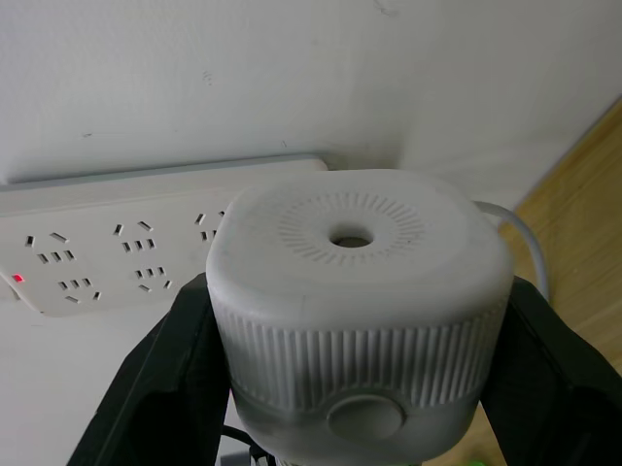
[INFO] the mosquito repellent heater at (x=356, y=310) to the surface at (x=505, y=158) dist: 24.0 centimetres.
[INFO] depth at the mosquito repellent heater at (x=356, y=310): 6.0 centimetres.
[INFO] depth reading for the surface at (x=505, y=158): 25.5 centimetres.
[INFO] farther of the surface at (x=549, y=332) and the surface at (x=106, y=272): The surface at (x=106, y=272).
